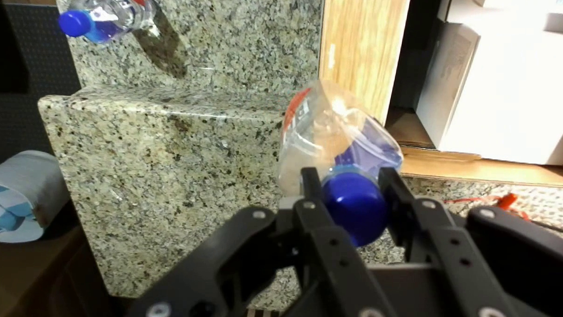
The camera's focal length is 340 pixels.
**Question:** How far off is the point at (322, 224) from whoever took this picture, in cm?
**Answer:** 11.5 cm

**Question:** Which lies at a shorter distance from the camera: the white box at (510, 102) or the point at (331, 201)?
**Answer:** The point at (331, 201)

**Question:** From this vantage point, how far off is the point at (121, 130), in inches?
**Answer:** 22.7 in

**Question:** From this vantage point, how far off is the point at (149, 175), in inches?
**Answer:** 24.4 in

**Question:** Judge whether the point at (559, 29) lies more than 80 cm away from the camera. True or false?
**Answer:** False

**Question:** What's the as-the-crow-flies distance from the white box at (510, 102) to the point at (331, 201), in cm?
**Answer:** 33.9 cm

